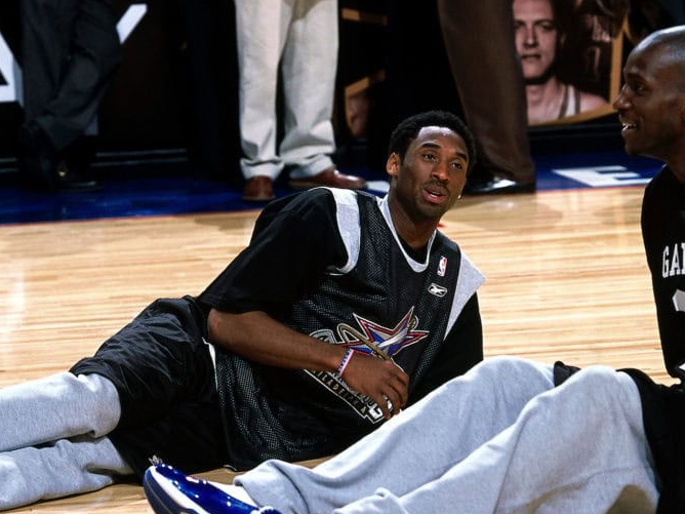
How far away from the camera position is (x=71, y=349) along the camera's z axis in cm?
863

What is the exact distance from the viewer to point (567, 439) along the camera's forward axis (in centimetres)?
483

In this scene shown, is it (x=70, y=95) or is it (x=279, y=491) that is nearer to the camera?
(x=279, y=491)

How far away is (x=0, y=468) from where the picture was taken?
242 inches

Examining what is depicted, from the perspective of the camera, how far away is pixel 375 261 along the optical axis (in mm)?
6327

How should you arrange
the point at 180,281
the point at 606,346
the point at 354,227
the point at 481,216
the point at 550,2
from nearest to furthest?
the point at 354,227 → the point at 606,346 → the point at 180,281 → the point at 481,216 → the point at 550,2

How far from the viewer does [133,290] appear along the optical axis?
393 inches

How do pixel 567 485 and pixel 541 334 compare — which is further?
pixel 541 334

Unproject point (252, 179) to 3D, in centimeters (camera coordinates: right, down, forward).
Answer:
(-38, -33, 1301)

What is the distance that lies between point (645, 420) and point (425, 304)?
1.54m

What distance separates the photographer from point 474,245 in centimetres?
1116

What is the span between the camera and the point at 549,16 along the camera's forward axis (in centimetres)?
1477

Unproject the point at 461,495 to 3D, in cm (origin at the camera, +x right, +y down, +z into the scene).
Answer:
(19, 37, 480)

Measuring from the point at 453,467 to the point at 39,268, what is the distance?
5949mm

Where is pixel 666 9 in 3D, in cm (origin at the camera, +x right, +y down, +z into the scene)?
(149, -114, 1427)

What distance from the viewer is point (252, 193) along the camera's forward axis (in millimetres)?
12984

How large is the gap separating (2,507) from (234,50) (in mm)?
7970

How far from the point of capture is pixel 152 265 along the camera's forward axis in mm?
10740

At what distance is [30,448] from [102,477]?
203 millimetres

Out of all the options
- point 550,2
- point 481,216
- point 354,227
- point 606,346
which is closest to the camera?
point 354,227

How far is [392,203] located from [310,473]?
126 cm

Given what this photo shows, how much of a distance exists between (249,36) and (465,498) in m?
8.01

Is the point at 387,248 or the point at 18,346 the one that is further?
the point at 18,346
